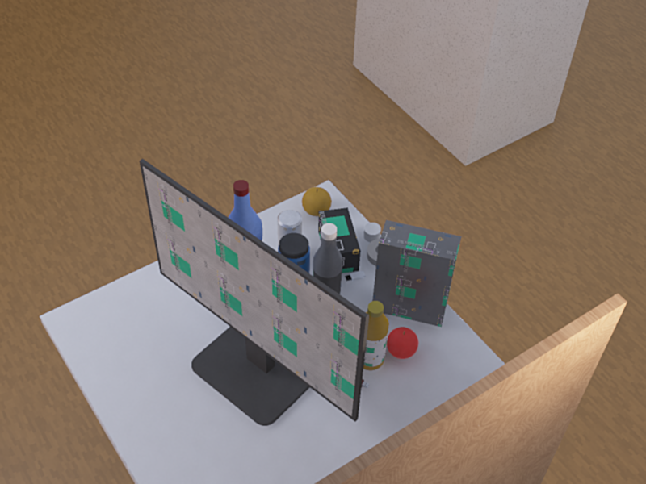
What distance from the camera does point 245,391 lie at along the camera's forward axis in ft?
5.64

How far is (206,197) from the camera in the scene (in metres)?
3.32

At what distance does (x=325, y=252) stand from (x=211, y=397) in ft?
1.19

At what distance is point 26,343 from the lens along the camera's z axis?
9.416 feet

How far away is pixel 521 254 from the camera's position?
10.402 ft

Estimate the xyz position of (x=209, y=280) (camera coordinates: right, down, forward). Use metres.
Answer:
(-0.213, 0.072, 1.644)

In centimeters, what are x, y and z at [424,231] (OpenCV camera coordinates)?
(19.9, -2.1, 172.3)

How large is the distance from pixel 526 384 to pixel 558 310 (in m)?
1.70

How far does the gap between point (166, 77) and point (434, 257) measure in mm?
2400

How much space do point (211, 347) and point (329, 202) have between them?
0.45 metres

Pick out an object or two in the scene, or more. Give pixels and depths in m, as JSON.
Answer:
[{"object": "cylinder", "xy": [371, 231], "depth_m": 1.980}, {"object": "box", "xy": [415, 272], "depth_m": 1.735}]

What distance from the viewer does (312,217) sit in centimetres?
204.1

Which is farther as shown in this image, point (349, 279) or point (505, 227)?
point (505, 227)

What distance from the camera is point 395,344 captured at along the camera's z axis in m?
1.75

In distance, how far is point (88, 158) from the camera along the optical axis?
3445mm

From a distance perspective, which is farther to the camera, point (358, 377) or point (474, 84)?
point (474, 84)

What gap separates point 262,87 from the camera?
3.76 meters

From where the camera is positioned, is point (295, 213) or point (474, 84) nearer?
point (295, 213)
